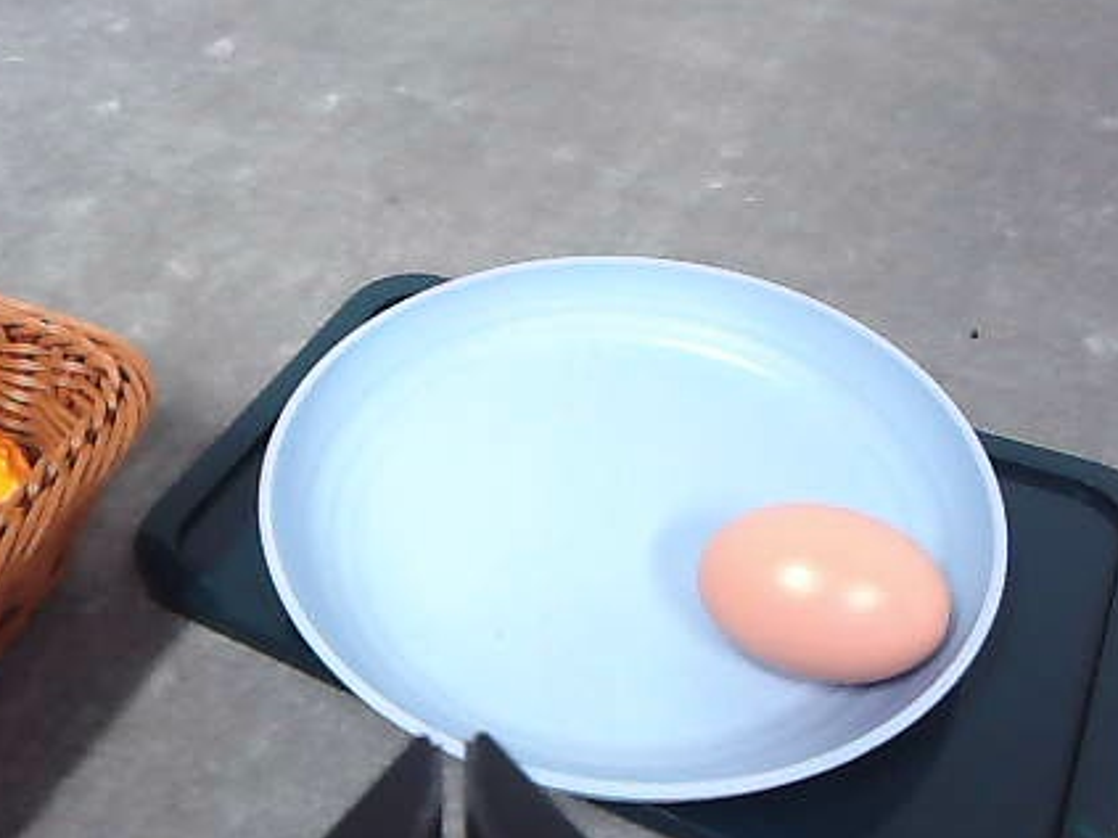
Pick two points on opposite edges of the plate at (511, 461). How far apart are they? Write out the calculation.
Actual span ≈ 19.2 cm
Edge pixels: (262, 528), (1005, 528)
Span in the image = 1005 − 262 = 743 px
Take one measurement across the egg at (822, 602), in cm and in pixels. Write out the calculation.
Actual span ≈ 4.2 cm
Edge pixels: (807, 678), (841, 509)
Span in the image = √((841 − 807)² + (678 − 509)²) = 172 px
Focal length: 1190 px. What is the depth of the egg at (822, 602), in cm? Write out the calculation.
Depth = focal length × actual span ÷ span in the image = 1190 × 4.2 ÷ 172 = 29.1 cm
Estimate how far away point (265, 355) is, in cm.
42.1
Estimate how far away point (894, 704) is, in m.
0.28
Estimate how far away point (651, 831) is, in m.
0.29
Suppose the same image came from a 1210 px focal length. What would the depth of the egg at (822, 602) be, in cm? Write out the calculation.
Depth = focal length × actual span ÷ span in the image = 1210 × 4.2 ÷ 172 = 29.5 cm
